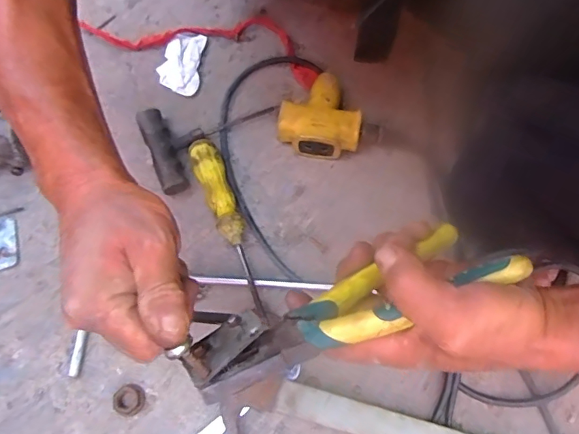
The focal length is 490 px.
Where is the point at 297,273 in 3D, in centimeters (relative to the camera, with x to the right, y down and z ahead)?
(0.9, 5.4, 47.3)

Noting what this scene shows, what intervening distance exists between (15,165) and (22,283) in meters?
0.120

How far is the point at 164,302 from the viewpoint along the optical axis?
266 millimetres

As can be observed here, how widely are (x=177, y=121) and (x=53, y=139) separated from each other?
0.803 feet

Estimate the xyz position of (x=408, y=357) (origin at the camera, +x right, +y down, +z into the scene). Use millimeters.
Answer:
(69, 80, 274)

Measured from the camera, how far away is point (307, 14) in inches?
22.81

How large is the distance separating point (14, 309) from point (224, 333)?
10.87 inches

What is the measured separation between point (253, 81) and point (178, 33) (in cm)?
11.2

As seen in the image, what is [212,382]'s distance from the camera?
27.0 centimetres

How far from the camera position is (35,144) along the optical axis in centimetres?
30.1

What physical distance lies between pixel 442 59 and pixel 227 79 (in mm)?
243

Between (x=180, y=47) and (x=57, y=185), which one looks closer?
(x=57, y=185)

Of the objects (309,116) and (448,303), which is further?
(309,116)

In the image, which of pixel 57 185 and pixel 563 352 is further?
pixel 57 185

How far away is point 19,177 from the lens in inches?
20.61

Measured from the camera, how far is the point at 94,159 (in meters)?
0.303

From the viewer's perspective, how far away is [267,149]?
0.521 metres

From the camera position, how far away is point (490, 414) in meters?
0.422

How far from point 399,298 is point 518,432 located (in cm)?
26.4

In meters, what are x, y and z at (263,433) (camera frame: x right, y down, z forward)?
(-0.022, 0.187, 0.426)

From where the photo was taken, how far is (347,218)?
1.607 feet

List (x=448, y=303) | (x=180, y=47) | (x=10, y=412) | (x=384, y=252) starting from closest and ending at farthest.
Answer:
(x=448, y=303), (x=384, y=252), (x=10, y=412), (x=180, y=47)

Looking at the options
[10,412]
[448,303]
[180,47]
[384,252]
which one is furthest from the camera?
[180,47]
